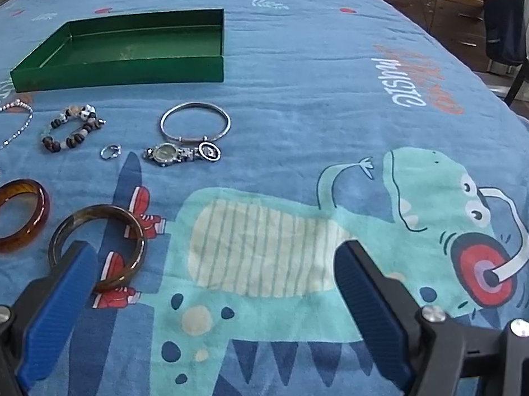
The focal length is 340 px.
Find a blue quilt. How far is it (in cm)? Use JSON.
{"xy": [228, 373], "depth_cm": 17.0}
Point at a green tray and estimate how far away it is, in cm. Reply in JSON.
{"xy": [153, 45], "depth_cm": 52.7}
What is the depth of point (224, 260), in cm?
23.0
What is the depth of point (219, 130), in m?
0.341
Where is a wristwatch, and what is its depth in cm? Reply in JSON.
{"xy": [165, 154], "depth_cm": 31.0}
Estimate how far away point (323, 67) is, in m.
0.445
